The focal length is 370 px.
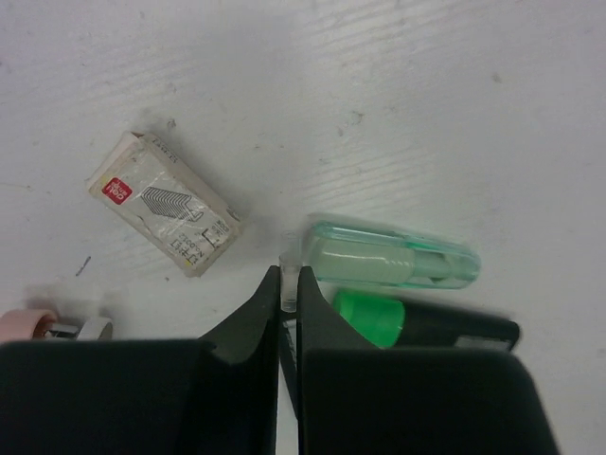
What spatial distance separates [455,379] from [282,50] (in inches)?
5.40

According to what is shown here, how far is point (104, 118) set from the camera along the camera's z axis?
143 millimetres

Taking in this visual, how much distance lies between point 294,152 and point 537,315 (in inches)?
6.47

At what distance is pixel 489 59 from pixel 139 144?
141 mm

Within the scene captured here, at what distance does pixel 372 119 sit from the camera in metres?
0.15

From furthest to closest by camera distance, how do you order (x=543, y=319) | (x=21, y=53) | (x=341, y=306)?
(x=543, y=319) → (x=341, y=306) → (x=21, y=53)

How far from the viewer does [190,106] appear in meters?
0.14

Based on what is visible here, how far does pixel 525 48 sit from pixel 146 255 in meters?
0.18

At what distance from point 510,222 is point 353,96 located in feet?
0.33

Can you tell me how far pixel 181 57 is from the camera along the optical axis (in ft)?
0.45

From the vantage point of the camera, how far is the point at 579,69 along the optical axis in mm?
153

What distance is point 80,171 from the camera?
15.0 cm

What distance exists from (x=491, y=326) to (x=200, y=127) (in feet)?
0.57

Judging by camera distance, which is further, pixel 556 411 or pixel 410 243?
pixel 556 411

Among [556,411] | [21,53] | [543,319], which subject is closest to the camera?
[21,53]

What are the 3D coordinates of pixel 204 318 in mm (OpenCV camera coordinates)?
(-52, 45, 186)

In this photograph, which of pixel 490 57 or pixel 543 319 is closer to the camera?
pixel 490 57

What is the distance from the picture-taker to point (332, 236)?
0.16 m

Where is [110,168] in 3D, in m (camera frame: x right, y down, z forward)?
(-0.074, -0.023, 0.136)

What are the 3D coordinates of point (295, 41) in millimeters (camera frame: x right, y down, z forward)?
(-5, -71, 139)

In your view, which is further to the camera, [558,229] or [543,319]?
[543,319]

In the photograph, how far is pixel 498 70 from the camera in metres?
0.15

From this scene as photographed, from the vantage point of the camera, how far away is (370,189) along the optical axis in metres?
0.17
